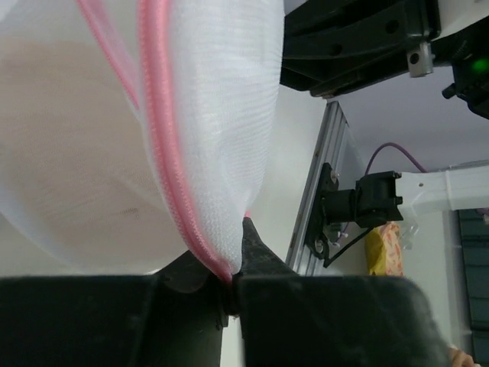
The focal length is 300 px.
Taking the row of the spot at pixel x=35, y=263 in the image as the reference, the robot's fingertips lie above it.
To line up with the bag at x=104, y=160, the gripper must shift left.
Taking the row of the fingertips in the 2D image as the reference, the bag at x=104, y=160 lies above it.
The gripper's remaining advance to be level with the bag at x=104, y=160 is 7.0 centimetres.
